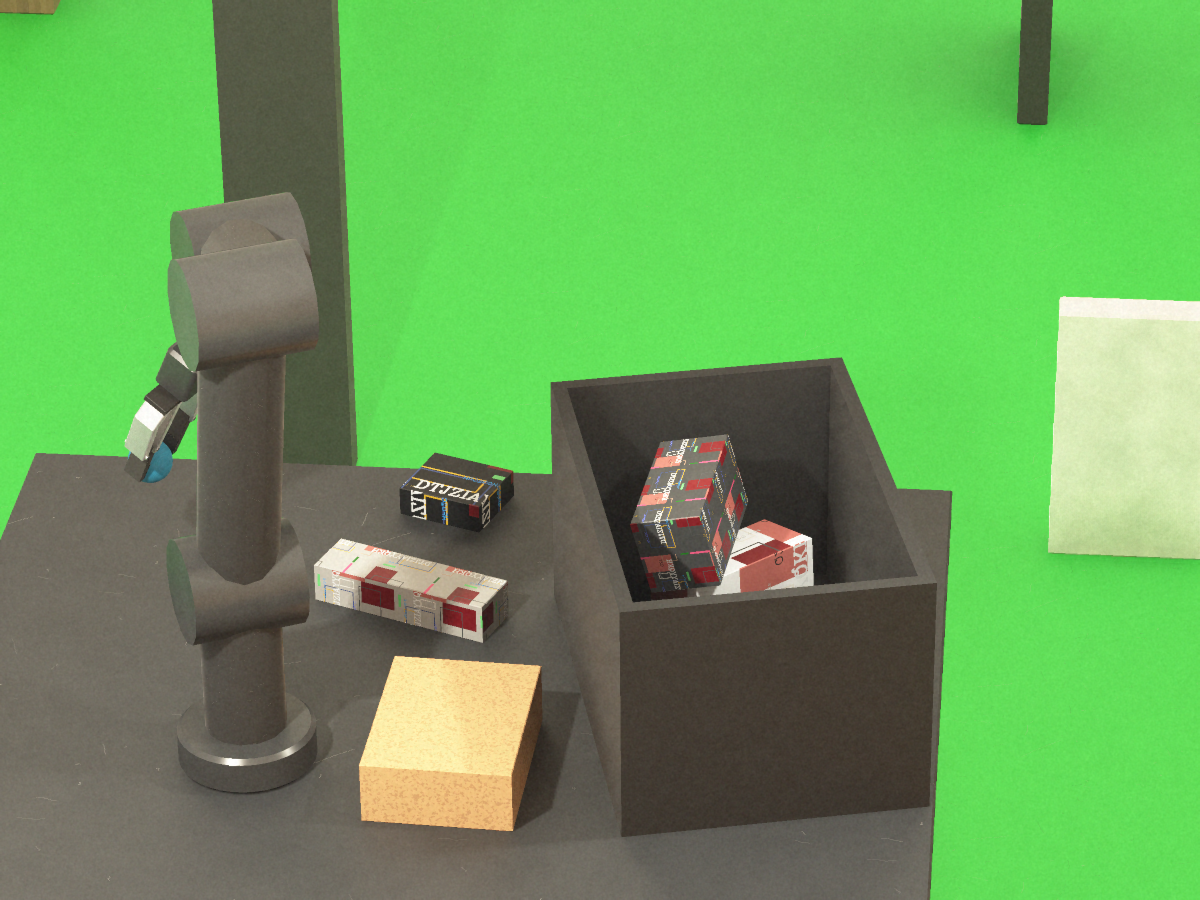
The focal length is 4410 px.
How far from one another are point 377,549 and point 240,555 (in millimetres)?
383

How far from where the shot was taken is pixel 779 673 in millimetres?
3589

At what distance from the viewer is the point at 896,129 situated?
6.42 metres

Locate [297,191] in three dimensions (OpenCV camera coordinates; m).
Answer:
(-0.368, -0.315, 5.373)

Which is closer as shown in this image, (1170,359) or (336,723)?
(336,723)

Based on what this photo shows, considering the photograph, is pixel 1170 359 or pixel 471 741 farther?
pixel 1170 359

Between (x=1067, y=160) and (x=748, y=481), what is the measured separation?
98.33 inches

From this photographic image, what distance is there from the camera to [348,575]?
12.914ft

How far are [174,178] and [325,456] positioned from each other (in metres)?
0.88

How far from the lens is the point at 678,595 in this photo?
3.78m

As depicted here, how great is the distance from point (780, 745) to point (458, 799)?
0.885 ft

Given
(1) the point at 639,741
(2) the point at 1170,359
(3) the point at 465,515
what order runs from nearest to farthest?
(1) the point at 639,741 < (3) the point at 465,515 < (2) the point at 1170,359

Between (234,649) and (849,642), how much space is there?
511mm

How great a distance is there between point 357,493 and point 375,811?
0.53m

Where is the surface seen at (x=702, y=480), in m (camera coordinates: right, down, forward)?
(0.087, 0.026, 3.765)

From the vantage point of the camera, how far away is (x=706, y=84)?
6.55 metres

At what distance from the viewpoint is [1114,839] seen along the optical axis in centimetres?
488.5

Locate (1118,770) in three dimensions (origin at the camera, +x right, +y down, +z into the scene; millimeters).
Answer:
(587, 363, 5000)

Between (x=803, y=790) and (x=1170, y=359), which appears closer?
(x=803, y=790)

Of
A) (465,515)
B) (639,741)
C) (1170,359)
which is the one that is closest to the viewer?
(639,741)

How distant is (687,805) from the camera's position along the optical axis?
364.1 centimetres

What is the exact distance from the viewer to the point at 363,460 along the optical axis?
5614mm

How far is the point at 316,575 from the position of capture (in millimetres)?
3953
